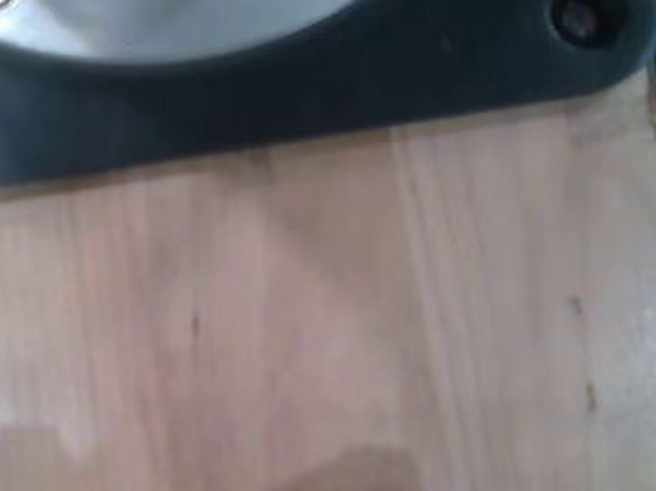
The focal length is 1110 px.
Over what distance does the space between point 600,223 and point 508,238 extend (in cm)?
1.5

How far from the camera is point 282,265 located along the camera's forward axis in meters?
0.175

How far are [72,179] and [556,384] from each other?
0.083 metres

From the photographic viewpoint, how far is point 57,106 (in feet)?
0.506

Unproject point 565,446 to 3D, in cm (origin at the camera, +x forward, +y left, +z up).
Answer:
(17.8, -3.7, -3.2)

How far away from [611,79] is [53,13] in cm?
8.6

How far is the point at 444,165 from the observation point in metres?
0.178

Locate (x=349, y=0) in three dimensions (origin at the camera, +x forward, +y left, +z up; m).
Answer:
(0.155, -0.003, 0.034)

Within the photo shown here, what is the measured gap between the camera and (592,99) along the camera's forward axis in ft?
0.594

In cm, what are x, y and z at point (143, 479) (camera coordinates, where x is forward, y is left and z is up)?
(17.1, 2.8, -3.6)

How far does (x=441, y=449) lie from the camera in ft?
0.578

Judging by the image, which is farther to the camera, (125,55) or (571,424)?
(571,424)

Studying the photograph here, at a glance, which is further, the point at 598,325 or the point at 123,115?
the point at 598,325

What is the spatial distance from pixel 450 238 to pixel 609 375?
0.033m

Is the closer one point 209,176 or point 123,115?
point 123,115

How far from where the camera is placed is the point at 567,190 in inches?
7.09

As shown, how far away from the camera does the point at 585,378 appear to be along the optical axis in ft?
0.587

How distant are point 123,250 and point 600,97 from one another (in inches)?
3.14

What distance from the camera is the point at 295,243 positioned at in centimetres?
17.5

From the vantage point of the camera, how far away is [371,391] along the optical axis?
0.576ft
